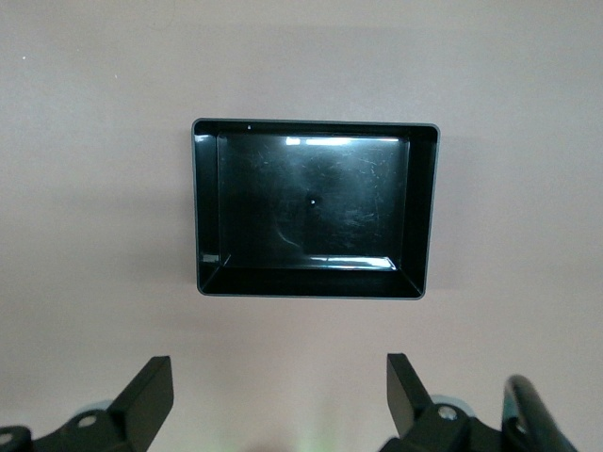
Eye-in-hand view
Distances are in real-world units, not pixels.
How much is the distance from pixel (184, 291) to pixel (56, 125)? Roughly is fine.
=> around 33 centimeters
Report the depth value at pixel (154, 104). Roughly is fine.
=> around 56 centimeters
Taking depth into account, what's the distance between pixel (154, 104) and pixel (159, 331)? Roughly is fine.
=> around 38 centimeters
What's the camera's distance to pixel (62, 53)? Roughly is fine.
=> around 55 centimeters
